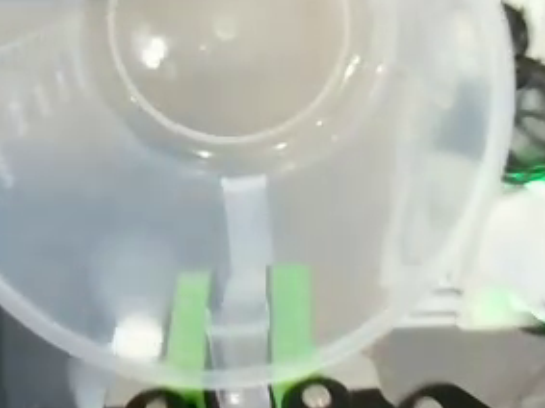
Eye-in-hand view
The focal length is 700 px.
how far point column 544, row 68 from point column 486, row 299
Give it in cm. 28.7 centimeters.
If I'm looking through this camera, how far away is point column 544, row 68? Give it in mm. 775 millimeters.
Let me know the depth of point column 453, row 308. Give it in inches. 33.7 inches.
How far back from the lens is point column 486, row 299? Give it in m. 0.843 meters.
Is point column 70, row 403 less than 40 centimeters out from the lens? No.
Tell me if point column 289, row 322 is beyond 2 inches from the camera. Yes.
